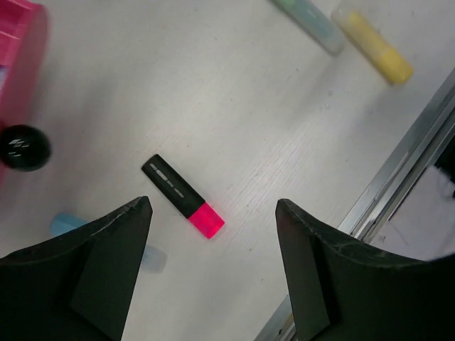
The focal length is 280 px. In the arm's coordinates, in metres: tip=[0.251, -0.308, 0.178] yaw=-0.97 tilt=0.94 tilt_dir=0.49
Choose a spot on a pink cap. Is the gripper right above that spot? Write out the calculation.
Pink cap: at (207, 221)
Going straight down, the gripper lands at: (197, 194)
Error right in the image ≈ 0.010 m
Error up in the image ≈ -0.028 m
Image right, in the arm's axes = (cos(yaw), sin(yaw)) = (cos(-0.97), sin(-0.97)) = (0.565, -0.825)
Image up, in the arm's axes = (-sin(yaw), cos(yaw)) = (0.825, 0.565)
Move = error right × image right + error up × image up = 0.010 × (0.565, -0.825) + (-0.028) × (0.825, 0.565) = (-0.017, -0.024) m
New position = tip + move = (0.251, -0.308) + (-0.017, -0.024) = (0.234, -0.332) m
Distance to move = √((-0.017)² + (-0.024)²) = 0.029 m
Lined up (within 0.02 m)? 0.029 ≥ 0.02, so no
